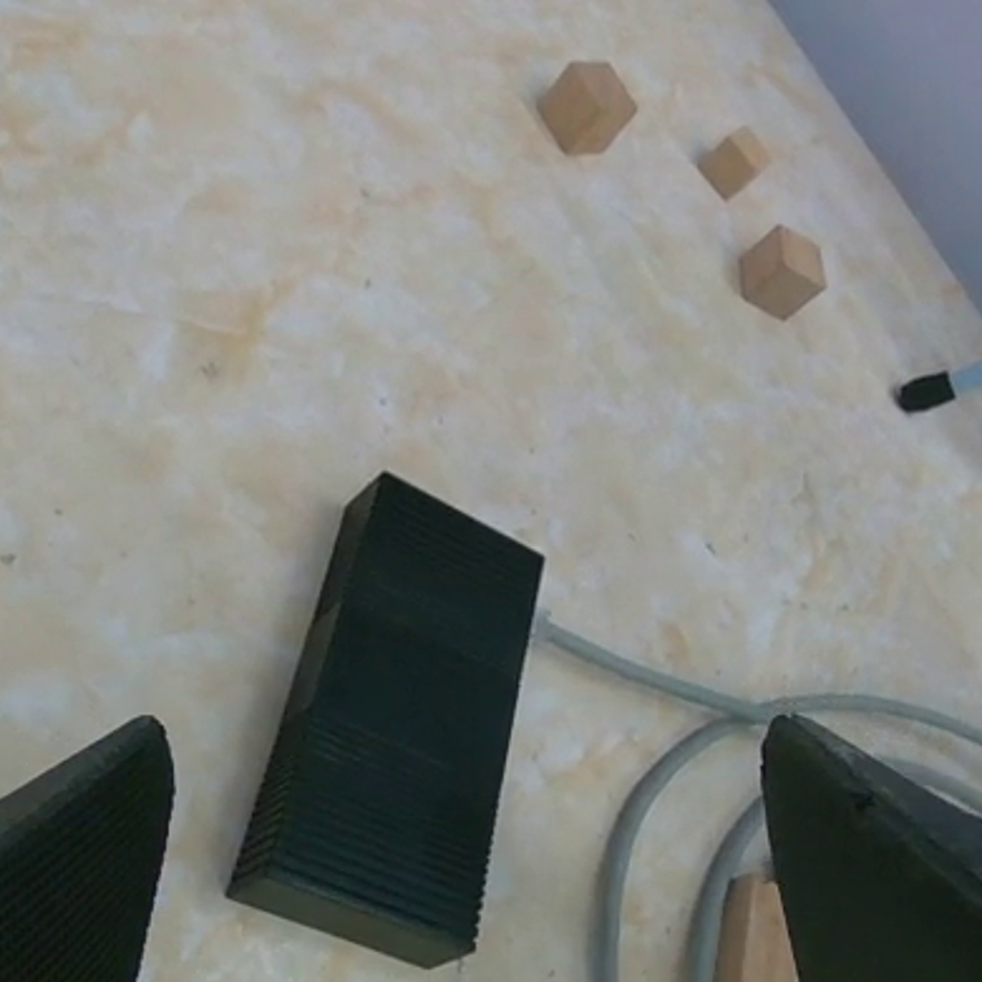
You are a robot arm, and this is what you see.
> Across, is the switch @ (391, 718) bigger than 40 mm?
yes
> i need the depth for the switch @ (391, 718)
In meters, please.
Somewhere near 0.319 m.
